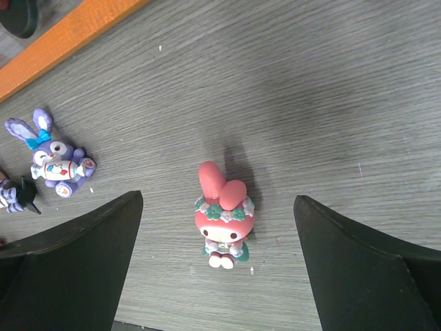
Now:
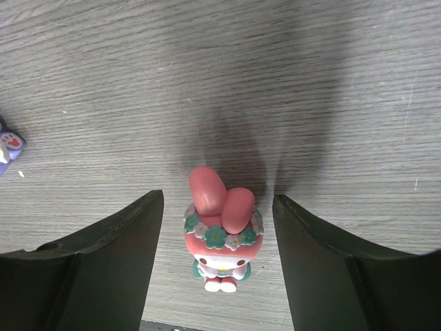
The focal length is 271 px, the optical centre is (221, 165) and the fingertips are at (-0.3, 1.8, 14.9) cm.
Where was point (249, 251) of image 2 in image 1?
[239, 226]
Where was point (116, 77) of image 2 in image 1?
[152, 112]
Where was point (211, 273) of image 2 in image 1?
[213, 247]
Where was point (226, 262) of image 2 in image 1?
[222, 233]
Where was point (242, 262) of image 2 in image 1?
[235, 235]
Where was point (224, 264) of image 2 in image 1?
[221, 235]
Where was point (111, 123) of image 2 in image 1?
[149, 144]
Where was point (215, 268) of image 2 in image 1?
[215, 240]
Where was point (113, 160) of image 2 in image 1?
[150, 172]
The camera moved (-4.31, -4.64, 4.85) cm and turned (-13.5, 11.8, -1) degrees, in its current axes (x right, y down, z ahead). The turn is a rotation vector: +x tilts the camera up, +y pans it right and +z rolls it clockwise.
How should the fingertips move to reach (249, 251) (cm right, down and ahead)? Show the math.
Same point in image 1: (239, 226)
Lens distortion: small
Without the rotation = (239, 226) rotated by (13.5, -11.8, 1) degrees = (182, 161)
Parallax in y = 161 − 251 = -90 px
Pixels from centre = 161 − 165 = -4 px
Depth = (focal length × move down − pixels from centre × move ahead) ÷ parallax = (271 × (-4.64) − (-4) × 4.85) ÷ (-90) = (-1257.44 − (-19.4)) ÷ (-90) = -1238.04 ÷ (-90) = 13.8 cm
Right of the camera = (x − centre x) × depth ÷ focal length = (249 − 221) × 13.8 ÷ 271 = 1.4 cm
Down from the camera = (y − centre y) × depth ÷ focal length = (251 − 165) × 13.8 ÷ 271 = 4.4 cm
Offset = (right, down, depth) − fingertips = (1.4, 4.4, 13.8) − (-0.3, 1.8, 14.9) = (1.7, 2.6, -1.1) cm
If I closed now, would that point be between the fingertips? maybe
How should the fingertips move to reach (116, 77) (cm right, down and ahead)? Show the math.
Same point in image 1: (152, 112)
Lens distortion: small
Without the rotation = (152, 112) rotated by (13.5, -11.8, 1) degrees = (81, 31)
Parallax in y = 31 − 77 = -46 px
Pixels from centre = 31 − 165 = -134 px
Depth = (focal length × move down − pixels from centre × move ahead) ÷ parallax = (271 × (-4.64) − (-134) × 4.85) ÷ (-46) = (-1257.44 − (-649.9)) ÷ (-46) = -607.54 ÷ (-46) = 13.2 cm
Right of the camera = (x − centre x) × depth ÷ focal length = (116 − 221) × 13.2 ÷ 271 = -5.1 cm
Down from the camera = (y − centre y) × depth ÷ focal length = (77 − 165) × 13.2 ÷ 271 = -4.3 cm
Offset = (right, down, depth) − fingertips = (-5.1, -4.3, 13.2) − (-0.3, 1.8, 14.9) = (-4.8, -6.1, -1.7) cm
If I closed now, would that point be between the fingertips? no
